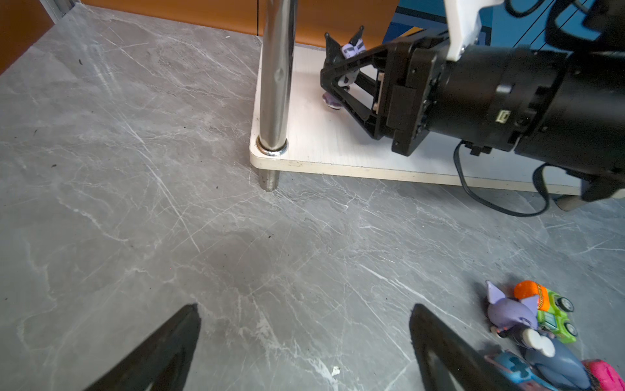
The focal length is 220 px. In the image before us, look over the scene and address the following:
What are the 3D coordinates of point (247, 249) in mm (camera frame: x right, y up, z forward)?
(-58, -55, 222)

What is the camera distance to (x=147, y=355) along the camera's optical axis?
6.6 centimetres

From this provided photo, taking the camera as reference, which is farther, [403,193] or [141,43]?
[141,43]

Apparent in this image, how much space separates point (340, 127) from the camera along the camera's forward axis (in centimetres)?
24.3

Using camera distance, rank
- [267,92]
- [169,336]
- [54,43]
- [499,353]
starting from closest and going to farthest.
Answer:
[169,336] → [267,92] → [499,353] → [54,43]

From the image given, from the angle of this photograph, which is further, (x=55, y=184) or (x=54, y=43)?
(x=54, y=43)

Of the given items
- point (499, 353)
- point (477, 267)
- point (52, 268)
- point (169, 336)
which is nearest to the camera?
point (169, 336)

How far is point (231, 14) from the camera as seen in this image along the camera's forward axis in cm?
43.7

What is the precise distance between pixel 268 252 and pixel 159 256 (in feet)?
0.330

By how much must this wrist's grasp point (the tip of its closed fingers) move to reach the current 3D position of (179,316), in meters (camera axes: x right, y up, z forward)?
(-0.047, 0.007, -0.011)

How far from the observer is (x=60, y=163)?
232 millimetres

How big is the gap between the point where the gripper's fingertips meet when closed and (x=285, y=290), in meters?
0.123

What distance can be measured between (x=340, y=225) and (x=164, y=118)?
10.20 inches

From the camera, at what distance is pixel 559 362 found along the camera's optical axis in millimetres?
200

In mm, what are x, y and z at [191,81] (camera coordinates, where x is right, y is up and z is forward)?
(-171, 156, 333)

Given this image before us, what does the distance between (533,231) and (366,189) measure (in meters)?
0.246

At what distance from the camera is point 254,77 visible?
365 millimetres

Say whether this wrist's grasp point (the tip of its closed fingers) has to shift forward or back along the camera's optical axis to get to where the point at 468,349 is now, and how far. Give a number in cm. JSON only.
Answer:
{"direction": "back", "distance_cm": 2.6}

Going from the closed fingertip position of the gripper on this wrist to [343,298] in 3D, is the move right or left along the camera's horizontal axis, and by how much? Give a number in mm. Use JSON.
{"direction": "right", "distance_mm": 40}

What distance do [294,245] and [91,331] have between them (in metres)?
0.173

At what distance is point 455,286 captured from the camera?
9.61 inches

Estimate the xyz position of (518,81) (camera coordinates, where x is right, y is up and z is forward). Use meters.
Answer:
(0.123, 0.059, 0.126)

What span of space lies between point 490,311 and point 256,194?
273mm

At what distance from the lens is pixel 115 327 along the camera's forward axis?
174 millimetres

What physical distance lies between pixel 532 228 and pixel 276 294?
1.196ft

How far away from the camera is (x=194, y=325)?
3.53 inches
